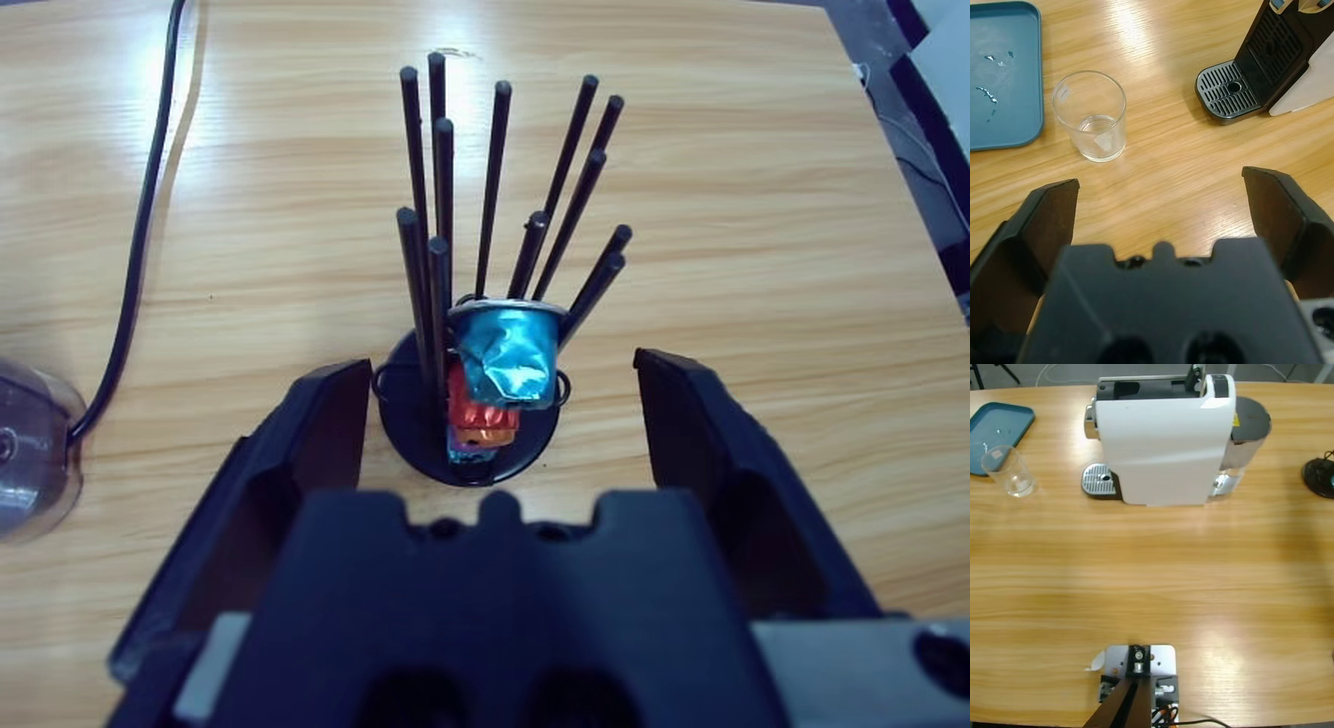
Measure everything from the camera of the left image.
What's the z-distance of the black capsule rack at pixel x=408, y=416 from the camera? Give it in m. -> 0.267 m
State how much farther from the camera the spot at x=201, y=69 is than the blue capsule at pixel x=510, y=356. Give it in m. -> 0.213 m
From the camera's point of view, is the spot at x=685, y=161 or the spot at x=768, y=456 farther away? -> The spot at x=685, y=161
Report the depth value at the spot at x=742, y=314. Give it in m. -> 0.323 m
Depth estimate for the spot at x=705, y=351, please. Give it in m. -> 0.312 m
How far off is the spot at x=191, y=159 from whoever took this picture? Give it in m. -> 0.302 m
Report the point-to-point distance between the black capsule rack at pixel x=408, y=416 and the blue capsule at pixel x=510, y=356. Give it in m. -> 0.168 m
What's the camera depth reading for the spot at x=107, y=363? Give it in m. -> 0.259 m
